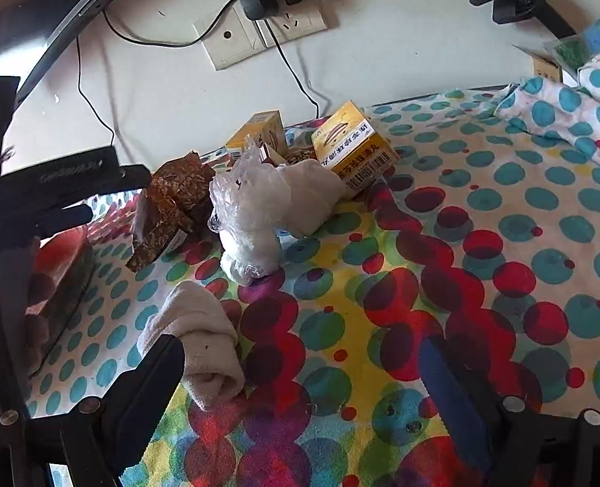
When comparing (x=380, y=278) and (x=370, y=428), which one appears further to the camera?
(x=380, y=278)

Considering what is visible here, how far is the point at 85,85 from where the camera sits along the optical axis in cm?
44.2

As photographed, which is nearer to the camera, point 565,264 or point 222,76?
point 565,264

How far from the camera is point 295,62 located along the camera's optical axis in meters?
0.377

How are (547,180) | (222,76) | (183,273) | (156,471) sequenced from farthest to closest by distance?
1. (222,76)
2. (183,273)
3. (547,180)
4. (156,471)

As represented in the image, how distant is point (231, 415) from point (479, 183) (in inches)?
8.21

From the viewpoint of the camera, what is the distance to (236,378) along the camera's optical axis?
0.140 metres

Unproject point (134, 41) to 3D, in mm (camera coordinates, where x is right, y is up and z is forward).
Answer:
(-258, 317, 377)

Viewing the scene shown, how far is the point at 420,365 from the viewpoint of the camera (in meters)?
0.105

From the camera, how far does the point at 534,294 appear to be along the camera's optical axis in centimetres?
12.0

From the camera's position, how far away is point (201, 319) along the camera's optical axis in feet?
0.499

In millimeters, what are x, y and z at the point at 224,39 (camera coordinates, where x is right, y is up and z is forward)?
(-102, 277, 362)

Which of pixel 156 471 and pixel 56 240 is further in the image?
pixel 56 240

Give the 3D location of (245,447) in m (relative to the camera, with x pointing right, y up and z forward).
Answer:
(-0.024, -0.091, 0.120)

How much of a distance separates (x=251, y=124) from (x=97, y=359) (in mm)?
266

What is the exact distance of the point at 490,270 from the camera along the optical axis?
0.141 meters

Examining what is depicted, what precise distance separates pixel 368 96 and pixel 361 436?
0.397 m

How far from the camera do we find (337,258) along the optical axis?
7.64 inches

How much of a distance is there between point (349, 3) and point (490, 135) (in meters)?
0.238

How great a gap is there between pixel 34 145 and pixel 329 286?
0.823 m

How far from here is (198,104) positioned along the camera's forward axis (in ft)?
1.461

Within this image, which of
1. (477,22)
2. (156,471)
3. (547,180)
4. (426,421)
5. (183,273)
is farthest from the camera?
(477,22)

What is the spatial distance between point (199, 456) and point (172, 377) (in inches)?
2.40
